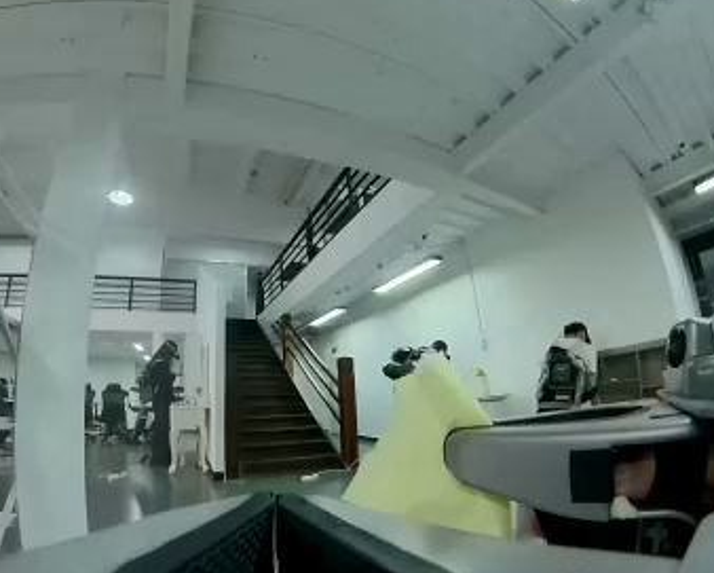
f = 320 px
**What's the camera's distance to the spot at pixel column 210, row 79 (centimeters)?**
Approx. 168.2 cm

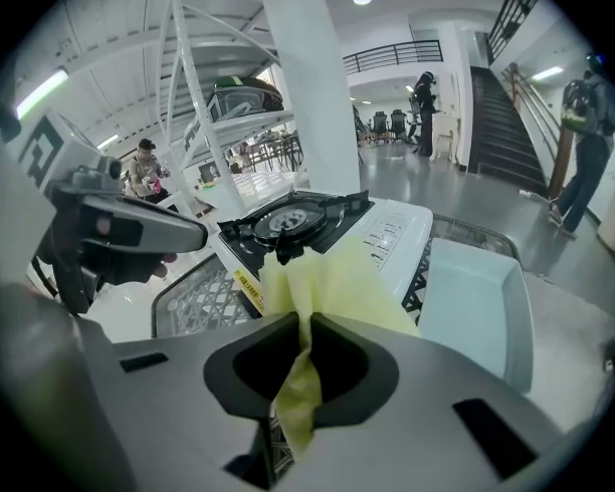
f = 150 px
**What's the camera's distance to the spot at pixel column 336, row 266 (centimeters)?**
Approx. 12.6 cm

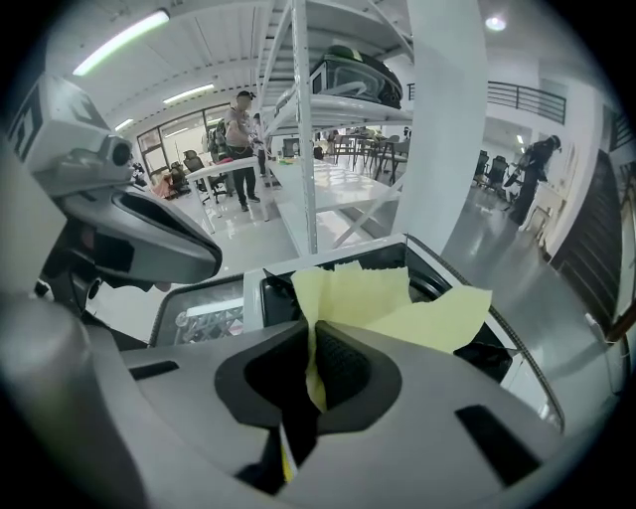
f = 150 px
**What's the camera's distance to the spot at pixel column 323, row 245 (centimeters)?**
Approx. 115.4 cm

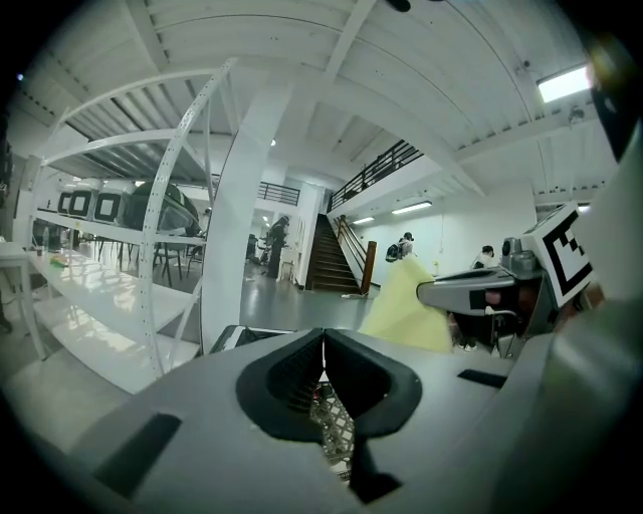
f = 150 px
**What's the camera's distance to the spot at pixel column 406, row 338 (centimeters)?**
Approx. 16.3 cm

